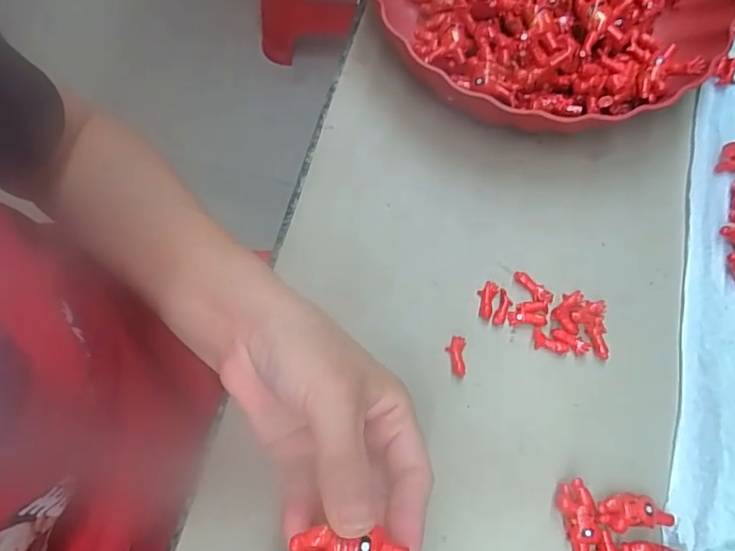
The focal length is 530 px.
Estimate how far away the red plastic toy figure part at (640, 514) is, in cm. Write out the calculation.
Endpoints: (599, 525), (671, 514)
True size ≈ 3.8 cm
Apparent size = √((671 - 599)² + (525 - 514)²) = 73 px
Depth = focal length × true size / apparent size = 530 × 3.8 / 73 = 27.6 cm
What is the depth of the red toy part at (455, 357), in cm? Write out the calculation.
Endpoints: (455, 335), (455, 377)
True size ≈ 2.5 cm
Apparent size = 377 - 335 = 42 px
Depth = focal length × true size / apparent size = 530 × 2.5 / 42 = 31.5 cm
